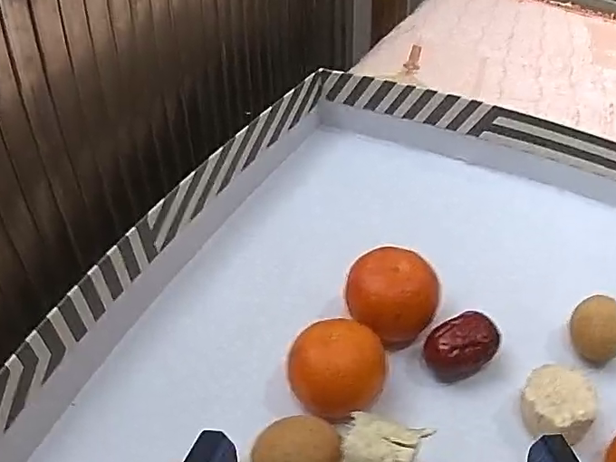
### Compared with 0.052 m, is the red date narrower? True or false?
True.

### In this wrist photo, which way must the red date be shifted sideways to sit at the horizontal centre?
Left.

